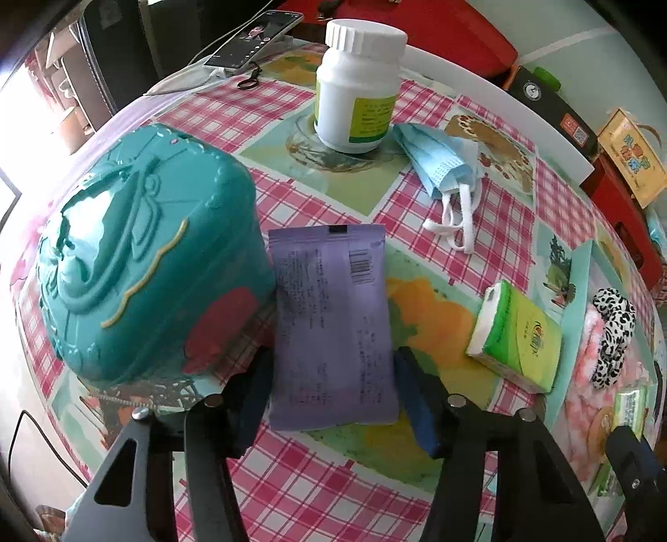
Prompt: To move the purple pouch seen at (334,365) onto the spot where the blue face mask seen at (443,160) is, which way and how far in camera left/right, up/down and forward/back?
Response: right by 0.069 m / up by 0.115 m / forward by 0.024 m

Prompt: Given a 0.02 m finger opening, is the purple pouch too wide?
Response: yes

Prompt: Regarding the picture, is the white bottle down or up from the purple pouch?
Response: up

